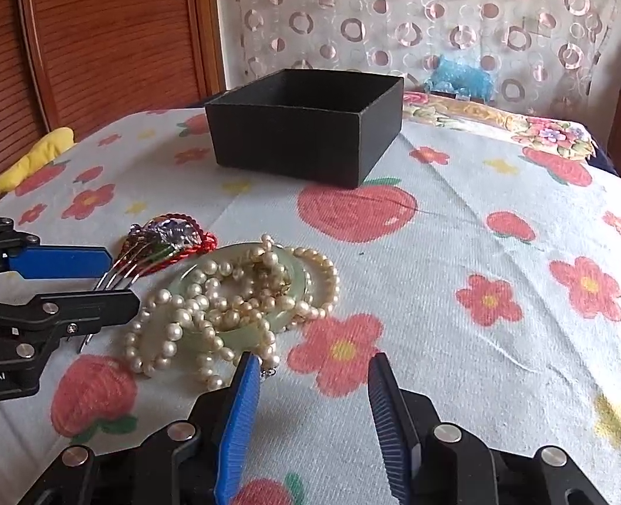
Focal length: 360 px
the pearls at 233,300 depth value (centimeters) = 17.0
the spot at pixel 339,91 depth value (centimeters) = 32.7
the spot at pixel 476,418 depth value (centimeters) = 12.1
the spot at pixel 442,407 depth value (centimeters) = 12.6
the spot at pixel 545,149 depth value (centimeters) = 100.0
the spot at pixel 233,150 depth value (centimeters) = 27.8
